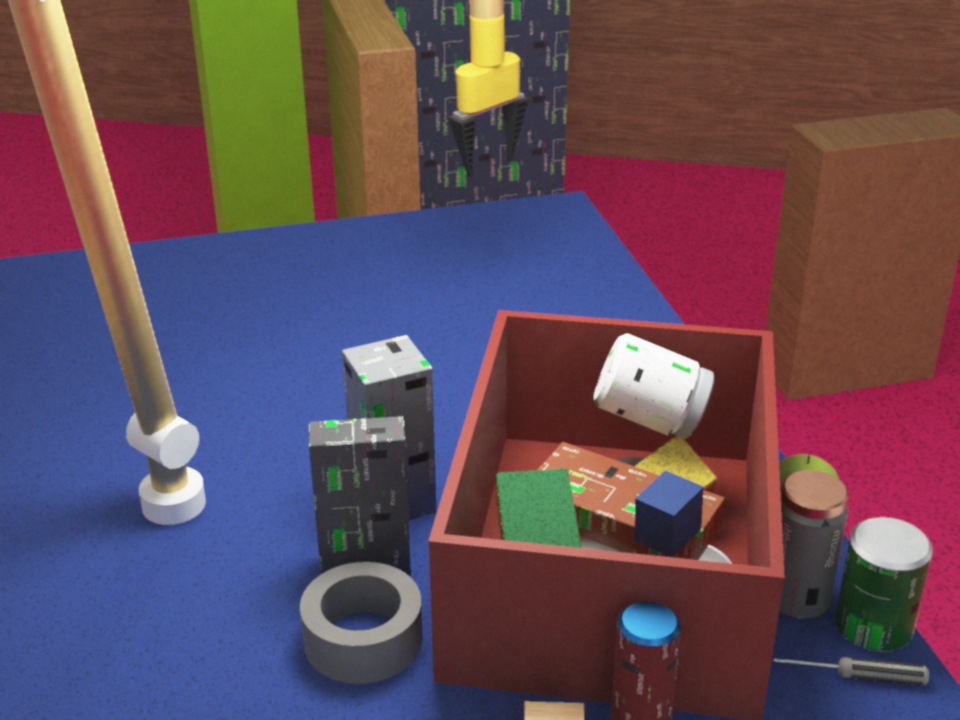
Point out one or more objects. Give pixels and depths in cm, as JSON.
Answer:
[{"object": "jar", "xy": [811, 541], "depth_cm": 122.3}, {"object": "box", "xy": [360, 492], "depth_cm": 127.4}]

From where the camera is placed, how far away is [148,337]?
1.29 m

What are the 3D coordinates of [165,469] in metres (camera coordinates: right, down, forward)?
(-0.333, 0.116, 1.382)

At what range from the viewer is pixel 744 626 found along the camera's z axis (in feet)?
3.66

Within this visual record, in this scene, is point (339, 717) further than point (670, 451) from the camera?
No

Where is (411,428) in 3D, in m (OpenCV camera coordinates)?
(-0.071, 0.071, 1.351)

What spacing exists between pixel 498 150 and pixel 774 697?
232.2cm

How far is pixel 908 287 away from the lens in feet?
9.65

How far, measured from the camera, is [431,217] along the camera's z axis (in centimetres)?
204.1

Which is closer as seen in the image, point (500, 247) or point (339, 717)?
point (339, 717)

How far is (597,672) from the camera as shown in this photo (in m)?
1.17

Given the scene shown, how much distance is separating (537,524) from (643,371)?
0.21m

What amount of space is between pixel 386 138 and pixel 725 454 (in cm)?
124.4

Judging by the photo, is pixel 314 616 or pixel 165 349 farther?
pixel 165 349

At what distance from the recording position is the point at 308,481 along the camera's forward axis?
57.98 inches

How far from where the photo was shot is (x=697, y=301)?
11.246 feet

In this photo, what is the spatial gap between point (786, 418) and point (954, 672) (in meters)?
0.80

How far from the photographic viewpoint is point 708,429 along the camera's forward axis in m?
1.48
